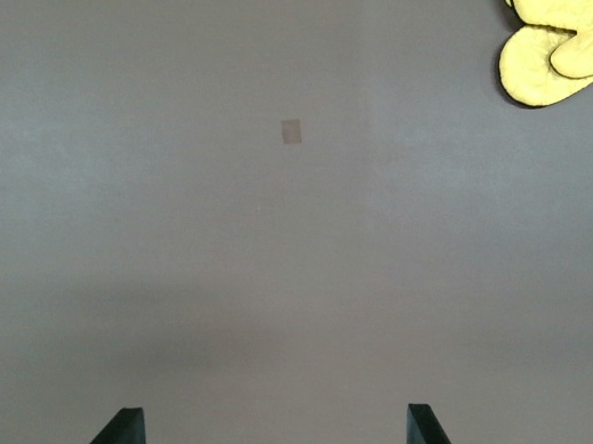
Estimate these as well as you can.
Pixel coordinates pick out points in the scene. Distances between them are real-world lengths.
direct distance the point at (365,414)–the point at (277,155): 36.0 centimeters.
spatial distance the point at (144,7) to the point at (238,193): 25.6 centimeters.
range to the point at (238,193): 56.7 centimeters.
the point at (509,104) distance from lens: 55.5 centimeters.
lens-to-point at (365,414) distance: 57.4 centimeters.
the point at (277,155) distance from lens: 56.4 centimeters.
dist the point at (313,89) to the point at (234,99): 9.9 centimeters.
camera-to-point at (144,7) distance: 56.2 centimeters.
